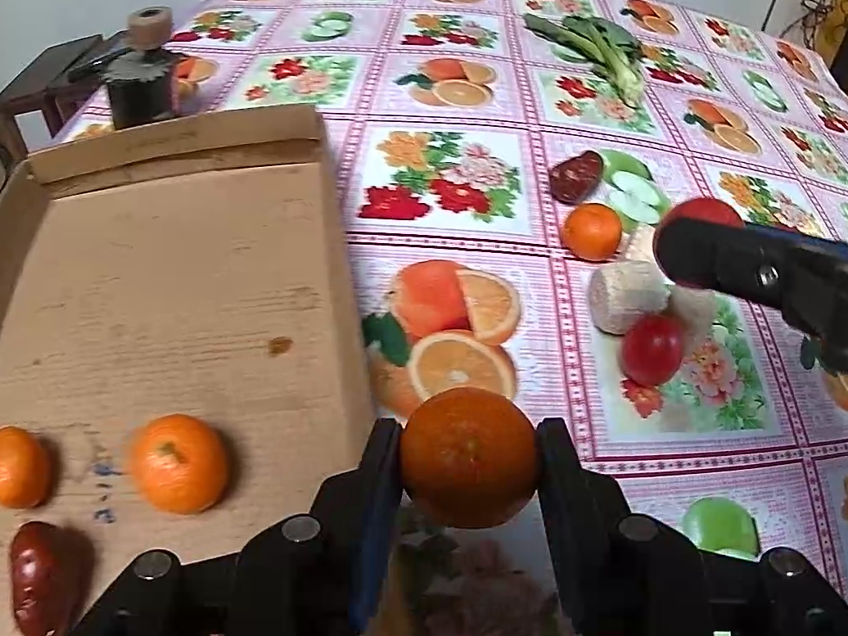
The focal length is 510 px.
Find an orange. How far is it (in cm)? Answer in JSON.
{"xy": [467, 444], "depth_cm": 10.4}
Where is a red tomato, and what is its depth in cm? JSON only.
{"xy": [654, 345], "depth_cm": 20.6}
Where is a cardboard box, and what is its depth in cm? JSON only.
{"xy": [135, 274], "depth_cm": 22.0}
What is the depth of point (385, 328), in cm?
22.8
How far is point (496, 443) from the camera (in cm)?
10.6
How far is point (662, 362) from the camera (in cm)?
20.6
